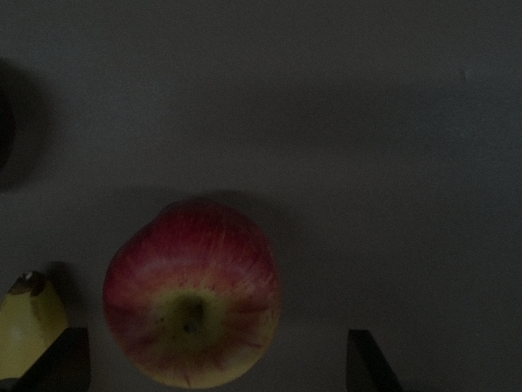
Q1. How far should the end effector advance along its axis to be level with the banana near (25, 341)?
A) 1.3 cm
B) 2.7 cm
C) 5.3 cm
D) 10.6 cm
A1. B)

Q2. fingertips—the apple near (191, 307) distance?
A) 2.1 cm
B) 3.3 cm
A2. A)

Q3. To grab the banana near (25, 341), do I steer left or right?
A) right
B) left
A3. B)

